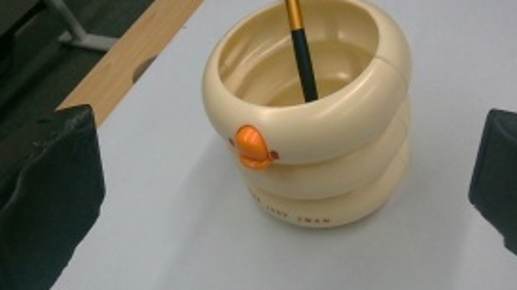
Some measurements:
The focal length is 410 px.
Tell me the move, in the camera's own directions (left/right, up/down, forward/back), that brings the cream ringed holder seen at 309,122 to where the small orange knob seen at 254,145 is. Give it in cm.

2.3 centimetres to the left / 1.0 centimetres down / 0.7 centimetres forward

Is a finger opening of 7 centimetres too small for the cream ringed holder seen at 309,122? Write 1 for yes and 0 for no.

1

